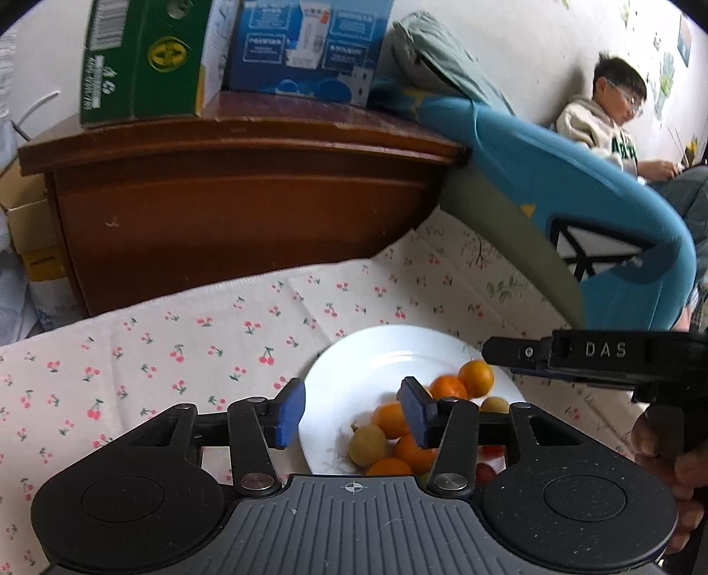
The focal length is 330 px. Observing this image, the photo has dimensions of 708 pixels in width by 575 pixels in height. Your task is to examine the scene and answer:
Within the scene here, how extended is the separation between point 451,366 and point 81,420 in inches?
12.66

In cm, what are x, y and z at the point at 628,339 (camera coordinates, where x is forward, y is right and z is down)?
(10.6, 11.8, 1.5)

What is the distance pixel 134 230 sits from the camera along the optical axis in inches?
10.59

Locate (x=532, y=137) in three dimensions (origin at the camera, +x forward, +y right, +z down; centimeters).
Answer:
(28.1, 18.8, -17.8)

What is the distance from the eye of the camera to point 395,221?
1.329ft

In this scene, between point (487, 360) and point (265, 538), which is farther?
point (487, 360)

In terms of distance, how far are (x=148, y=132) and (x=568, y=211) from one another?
1.252 feet

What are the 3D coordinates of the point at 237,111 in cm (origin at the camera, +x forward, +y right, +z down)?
(25.9, -11.1, -18.3)

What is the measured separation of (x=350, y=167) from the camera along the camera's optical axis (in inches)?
12.92

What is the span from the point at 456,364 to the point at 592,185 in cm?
21.7

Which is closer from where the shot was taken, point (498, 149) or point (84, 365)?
point (84, 365)

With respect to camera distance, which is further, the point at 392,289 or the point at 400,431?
the point at 392,289

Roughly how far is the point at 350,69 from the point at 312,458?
0.51m

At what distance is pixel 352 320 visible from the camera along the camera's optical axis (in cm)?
32.7

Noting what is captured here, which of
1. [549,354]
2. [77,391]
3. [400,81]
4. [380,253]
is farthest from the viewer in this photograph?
[400,81]

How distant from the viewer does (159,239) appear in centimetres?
29.0

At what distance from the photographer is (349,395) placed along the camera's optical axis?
25.2 cm

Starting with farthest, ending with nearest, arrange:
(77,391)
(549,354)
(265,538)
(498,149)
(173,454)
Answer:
(498,149) > (77,391) > (549,354) > (173,454) > (265,538)

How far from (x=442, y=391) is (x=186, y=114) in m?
0.31

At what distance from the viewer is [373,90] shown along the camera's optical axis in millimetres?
523

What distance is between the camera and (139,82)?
177 mm

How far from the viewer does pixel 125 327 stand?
0.798 feet

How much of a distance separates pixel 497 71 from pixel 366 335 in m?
0.86
